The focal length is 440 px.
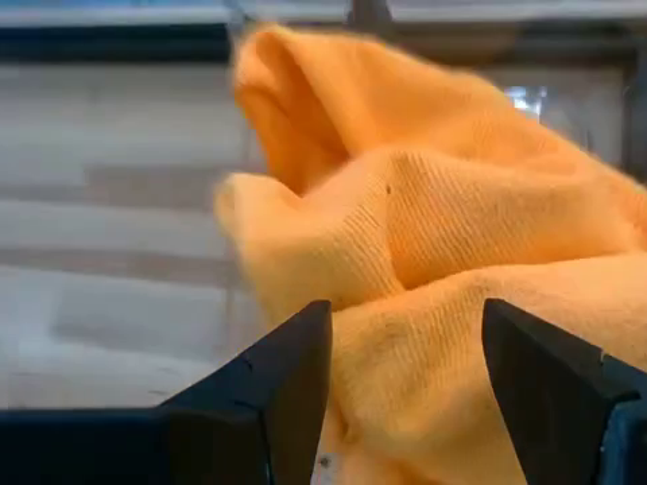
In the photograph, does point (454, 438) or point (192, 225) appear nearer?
point (454, 438)

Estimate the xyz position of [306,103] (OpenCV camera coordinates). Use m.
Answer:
(-0.006, -0.057, 0.179)

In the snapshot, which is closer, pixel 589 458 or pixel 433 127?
pixel 589 458

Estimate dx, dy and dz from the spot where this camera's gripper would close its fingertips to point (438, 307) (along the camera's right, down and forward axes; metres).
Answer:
(0.011, 0.001, 0.019)

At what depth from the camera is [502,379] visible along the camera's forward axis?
0.296 feet

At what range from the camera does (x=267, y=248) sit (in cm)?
13.0

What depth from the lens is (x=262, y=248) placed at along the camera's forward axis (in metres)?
0.131

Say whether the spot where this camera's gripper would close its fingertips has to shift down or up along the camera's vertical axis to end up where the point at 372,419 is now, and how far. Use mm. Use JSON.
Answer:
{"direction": "down", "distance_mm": 35}

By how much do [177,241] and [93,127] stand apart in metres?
0.102

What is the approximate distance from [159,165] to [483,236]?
0.728 ft

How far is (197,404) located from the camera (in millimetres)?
60

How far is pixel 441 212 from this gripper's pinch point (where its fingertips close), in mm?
45

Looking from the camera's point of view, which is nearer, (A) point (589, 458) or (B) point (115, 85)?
(A) point (589, 458)

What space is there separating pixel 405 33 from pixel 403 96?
90 millimetres

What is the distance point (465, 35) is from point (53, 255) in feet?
0.946

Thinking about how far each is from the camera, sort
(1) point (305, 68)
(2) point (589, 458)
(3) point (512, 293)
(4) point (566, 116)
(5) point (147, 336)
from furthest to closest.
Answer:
1. (5) point (147, 336)
2. (4) point (566, 116)
3. (1) point (305, 68)
4. (3) point (512, 293)
5. (2) point (589, 458)

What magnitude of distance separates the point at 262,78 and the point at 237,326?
14.7 cm

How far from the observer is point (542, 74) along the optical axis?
0.768 feet

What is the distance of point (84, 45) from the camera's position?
30.4 cm

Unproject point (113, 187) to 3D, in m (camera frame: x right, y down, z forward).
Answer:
(-0.133, -0.035, 0.296)

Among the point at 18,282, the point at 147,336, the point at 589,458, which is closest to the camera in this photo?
the point at 589,458

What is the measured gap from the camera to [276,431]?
0.208ft

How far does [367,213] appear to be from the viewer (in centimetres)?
13.1

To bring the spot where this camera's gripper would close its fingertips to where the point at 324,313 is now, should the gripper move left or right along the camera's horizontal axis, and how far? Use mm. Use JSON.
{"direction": "left", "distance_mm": 22}

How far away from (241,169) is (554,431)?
0.777 ft

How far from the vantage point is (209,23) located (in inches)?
11.00

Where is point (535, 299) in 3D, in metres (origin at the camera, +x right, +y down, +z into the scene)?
(0.062, 0.017, 0.121)
